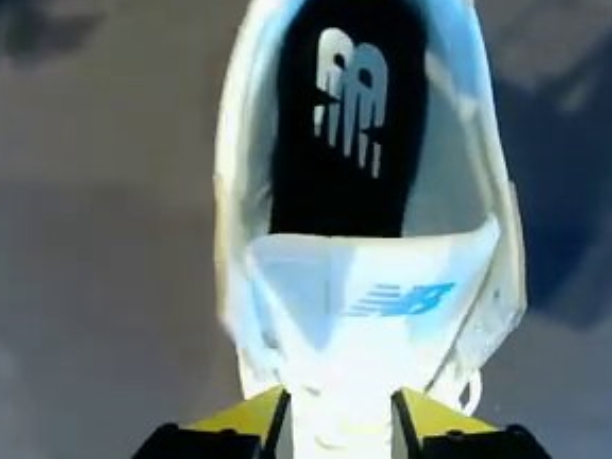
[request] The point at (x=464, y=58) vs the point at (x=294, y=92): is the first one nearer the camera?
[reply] yes
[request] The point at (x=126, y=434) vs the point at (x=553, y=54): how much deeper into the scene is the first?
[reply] about 7.3 centimeters
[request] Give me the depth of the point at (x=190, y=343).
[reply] about 25.0 centimeters
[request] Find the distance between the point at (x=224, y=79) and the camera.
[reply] about 21.3 centimeters
